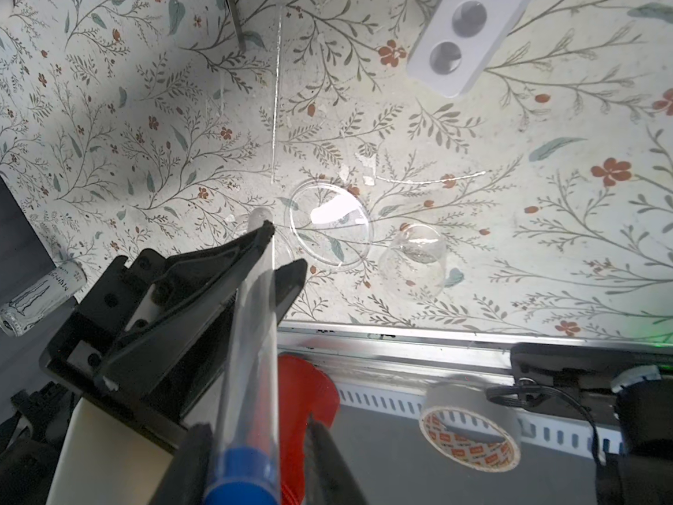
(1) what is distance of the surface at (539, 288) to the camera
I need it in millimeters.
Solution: 358 millimeters.
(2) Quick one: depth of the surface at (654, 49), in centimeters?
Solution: 25.4 centimeters.
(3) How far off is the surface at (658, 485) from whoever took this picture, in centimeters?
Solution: 27.2 centimeters.
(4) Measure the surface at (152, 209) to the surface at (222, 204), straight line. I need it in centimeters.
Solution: 12.7 centimeters.
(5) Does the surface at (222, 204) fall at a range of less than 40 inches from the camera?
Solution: Yes.
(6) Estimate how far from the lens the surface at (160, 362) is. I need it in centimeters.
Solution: 14.4 centimeters.
